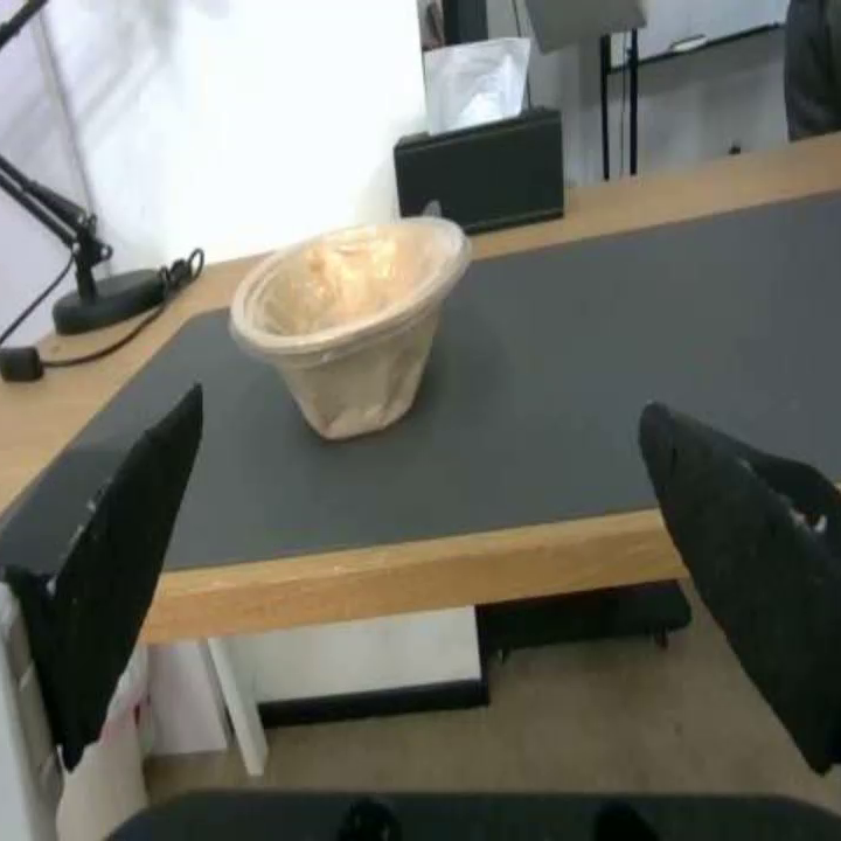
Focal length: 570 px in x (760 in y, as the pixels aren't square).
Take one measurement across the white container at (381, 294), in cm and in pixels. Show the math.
Real size ≈ 13.7 cm
Edges: (284, 379), (459, 228)
Apparent size = √((459 - 284)² + (379 - 228)²) = 231 px
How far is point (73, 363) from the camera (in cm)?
58.7
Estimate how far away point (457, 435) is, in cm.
33.8
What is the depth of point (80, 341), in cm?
66.5
